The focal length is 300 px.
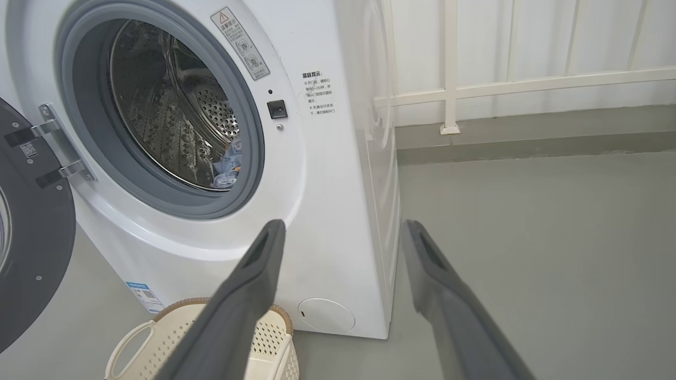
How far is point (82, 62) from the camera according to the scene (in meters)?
0.371

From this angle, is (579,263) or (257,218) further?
(579,263)

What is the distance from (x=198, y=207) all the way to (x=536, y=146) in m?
1.048

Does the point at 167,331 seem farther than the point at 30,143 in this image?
Yes

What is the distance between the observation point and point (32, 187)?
1.323 feet

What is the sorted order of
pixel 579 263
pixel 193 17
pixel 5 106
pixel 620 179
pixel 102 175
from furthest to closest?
pixel 620 179
pixel 579 263
pixel 102 175
pixel 5 106
pixel 193 17

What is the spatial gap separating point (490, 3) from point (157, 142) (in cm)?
93.0

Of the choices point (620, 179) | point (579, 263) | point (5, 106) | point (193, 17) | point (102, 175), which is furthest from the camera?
point (620, 179)

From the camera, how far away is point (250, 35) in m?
0.295

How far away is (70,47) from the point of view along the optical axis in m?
0.347

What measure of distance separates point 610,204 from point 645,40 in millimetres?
491

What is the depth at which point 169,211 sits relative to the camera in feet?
1.579

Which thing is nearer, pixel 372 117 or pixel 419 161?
pixel 372 117

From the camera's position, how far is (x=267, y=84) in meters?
0.324

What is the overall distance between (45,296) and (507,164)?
118.1 cm

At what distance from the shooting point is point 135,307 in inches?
28.61

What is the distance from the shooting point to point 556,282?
565 mm

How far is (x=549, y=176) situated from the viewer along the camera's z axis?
34.85 inches

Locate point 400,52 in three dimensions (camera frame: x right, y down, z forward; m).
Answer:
(0.197, -0.437, 0.917)

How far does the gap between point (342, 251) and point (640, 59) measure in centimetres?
105.3

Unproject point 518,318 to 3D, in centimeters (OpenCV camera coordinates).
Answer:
(31.7, 22.6, 51.9)

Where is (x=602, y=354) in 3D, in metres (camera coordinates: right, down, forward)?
(0.403, 0.252, 0.442)

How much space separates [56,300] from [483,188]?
1.279 meters
